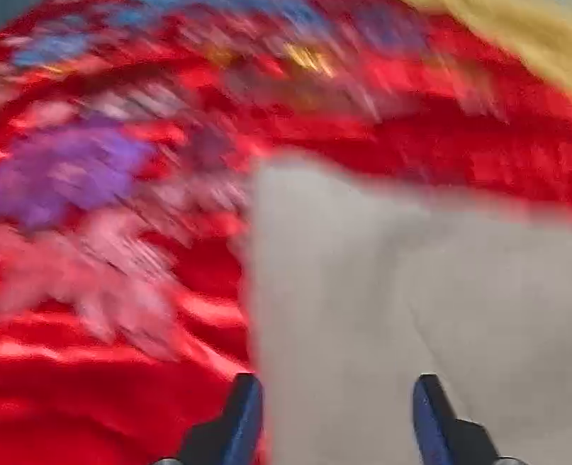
[request] distance camera the red floral bedspread @ (x=21, y=343)
No need to be exact.
[reply] 9 inches
[request] distance camera the surface at (x=371, y=58)
No need to be exact.
[reply] 26 inches
[request] distance camera the surface at (x=310, y=139)
No need to be exact.
[reply] 17 inches
[request] distance camera the surface at (x=371, y=225)
No need to be exact.
[reply] 10 inches
